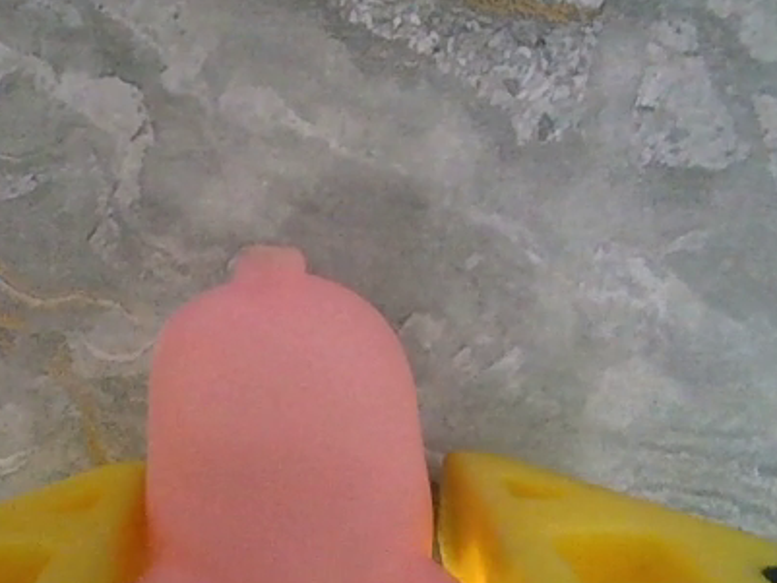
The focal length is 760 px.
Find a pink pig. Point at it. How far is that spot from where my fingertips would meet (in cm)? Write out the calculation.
Where the fingertips would meet: pixel (303, 492), depth ≈ 9.3 cm
Pink pig: pixel (289, 520), depth ≈ 6.9 cm
Forward = object depth − fingertip depth = 6.9 − 9.3 = -2.4 cm
Right of the fingertips ≈ -0.2 cm
Down from the fingertips ≈ -0.7 cm
Total distance = √(forward² + right² + down²) = √((-2.4)² + (-0.2)² + (-0.7)²) = 2.5 cm
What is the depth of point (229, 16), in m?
0.10
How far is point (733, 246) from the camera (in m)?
0.10
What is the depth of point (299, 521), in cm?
6.9
